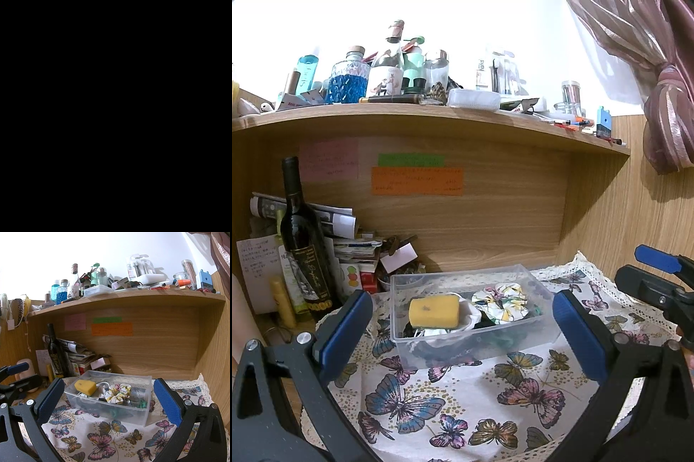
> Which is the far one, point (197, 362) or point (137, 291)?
Point (197, 362)
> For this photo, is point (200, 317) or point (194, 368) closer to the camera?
Point (200, 317)
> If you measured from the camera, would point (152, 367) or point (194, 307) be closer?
Point (194, 307)
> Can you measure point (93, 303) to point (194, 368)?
About 52.0 cm
